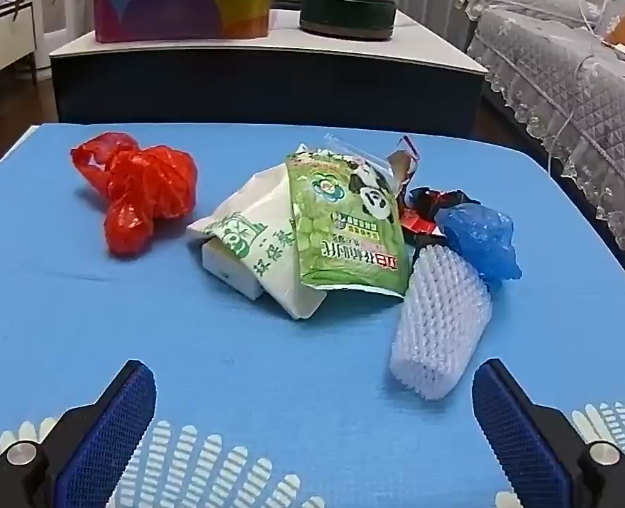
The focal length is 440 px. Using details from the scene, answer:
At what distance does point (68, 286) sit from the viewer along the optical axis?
0.953ft

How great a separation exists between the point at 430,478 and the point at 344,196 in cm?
20.2

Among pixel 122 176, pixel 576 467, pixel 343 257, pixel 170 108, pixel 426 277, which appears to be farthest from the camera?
pixel 170 108

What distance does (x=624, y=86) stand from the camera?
2.565 ft

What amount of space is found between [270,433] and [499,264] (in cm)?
18.3

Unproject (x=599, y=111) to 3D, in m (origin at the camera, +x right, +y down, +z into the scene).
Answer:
(0.723, -0.355, 0.888)

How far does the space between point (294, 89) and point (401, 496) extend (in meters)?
0.464

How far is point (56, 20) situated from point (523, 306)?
2.152 m

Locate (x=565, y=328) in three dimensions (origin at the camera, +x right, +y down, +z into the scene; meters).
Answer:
(0.197, 0.059, 0.297)

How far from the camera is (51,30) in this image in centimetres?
156.7

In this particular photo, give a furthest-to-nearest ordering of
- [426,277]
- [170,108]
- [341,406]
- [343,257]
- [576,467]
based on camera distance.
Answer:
[170,108] > [343,257] > [426,277] > [341,406] > [576,467]

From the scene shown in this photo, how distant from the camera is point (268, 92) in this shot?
519 millimetres

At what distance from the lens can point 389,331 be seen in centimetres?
28.9

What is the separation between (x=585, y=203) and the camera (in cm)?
101.8

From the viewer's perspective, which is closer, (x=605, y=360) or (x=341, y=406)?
(x=341, y=406)

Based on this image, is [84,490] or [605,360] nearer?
[84,490]

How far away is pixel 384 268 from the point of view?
11.95 inches

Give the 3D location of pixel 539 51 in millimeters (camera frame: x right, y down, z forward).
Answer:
(721, -640, 1146)

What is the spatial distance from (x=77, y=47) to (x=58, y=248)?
1.110 feet

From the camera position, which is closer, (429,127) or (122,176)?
(122,176)

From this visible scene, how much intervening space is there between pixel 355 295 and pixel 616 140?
36.00 inches

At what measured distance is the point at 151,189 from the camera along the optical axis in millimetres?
313

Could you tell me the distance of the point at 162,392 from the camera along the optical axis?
0.772 feet
